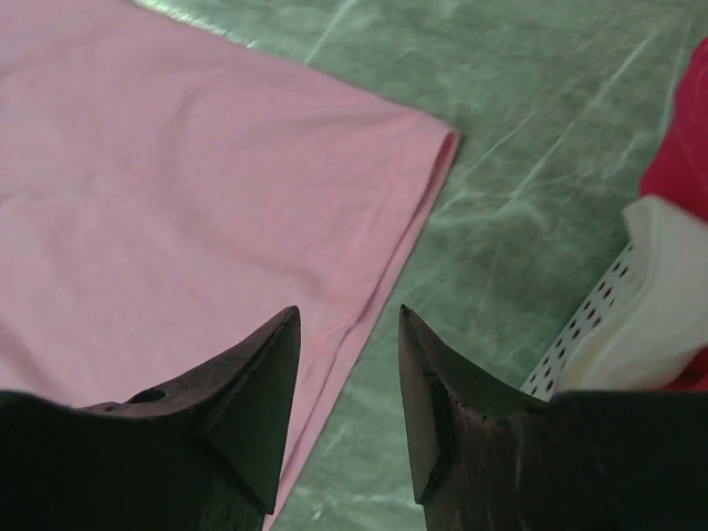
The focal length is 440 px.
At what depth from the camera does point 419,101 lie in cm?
20.4

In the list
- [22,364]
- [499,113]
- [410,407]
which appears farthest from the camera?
[22,364]

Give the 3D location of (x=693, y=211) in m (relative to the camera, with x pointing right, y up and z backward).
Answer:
(0.080, 0.012, -0.105)

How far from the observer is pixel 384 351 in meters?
0.24

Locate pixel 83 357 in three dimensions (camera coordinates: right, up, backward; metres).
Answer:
(-0.172, -0.058, -0.265)

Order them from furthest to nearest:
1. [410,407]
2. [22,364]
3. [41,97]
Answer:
[22,364]
[41,97]
[410,407]

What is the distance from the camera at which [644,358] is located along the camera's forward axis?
11.7 centimetres

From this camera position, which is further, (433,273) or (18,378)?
(18,378)

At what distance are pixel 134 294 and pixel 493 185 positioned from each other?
20.6cm

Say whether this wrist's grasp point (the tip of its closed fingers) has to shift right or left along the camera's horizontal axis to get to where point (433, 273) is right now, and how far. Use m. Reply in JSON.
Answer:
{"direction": "right", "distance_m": 0.042}

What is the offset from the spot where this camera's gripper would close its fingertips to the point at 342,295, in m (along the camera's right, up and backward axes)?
(-0.006, 0.001, -0.085)

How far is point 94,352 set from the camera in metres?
0.26

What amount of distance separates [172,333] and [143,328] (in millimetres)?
18

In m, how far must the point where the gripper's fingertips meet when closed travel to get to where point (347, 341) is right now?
0.10

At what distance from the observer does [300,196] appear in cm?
22.2

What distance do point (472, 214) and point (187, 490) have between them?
182mm

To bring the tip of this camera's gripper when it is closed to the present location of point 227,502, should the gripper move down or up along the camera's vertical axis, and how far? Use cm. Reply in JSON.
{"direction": "down", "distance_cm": 2.3}

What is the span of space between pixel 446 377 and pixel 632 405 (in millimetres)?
54

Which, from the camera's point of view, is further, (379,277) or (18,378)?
(18,378)

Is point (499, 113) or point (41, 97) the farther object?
point (41, 97)

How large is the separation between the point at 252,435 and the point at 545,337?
18.3cm

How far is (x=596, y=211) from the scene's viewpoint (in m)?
0.21

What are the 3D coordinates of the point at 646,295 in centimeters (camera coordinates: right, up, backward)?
(7.2, -0.8, -11.0)

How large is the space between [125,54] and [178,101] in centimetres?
3.3

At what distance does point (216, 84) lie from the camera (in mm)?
211

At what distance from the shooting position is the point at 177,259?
240 millimetres

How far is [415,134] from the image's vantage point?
203mm
